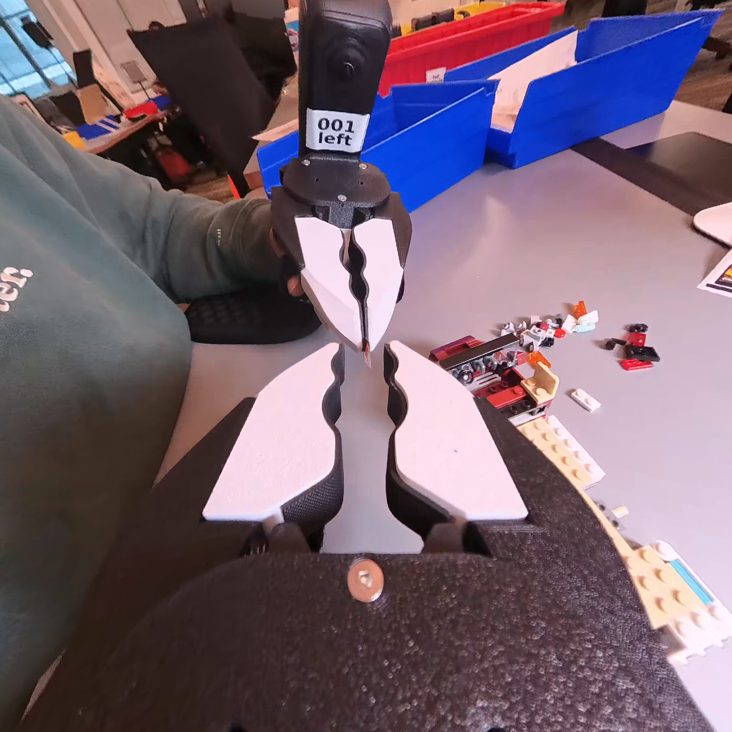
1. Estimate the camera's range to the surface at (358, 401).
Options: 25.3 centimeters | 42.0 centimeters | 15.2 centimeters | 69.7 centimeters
25.3 centimeters
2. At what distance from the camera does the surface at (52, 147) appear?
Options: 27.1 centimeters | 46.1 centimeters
27.1 centimeters
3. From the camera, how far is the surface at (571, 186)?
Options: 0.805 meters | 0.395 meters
0.395 meters
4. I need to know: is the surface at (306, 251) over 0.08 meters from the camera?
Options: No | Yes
Yes
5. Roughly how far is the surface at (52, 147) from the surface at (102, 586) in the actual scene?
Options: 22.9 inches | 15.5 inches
15.5 inches
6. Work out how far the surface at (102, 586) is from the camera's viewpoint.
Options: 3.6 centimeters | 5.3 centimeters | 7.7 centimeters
5.3 centimeters
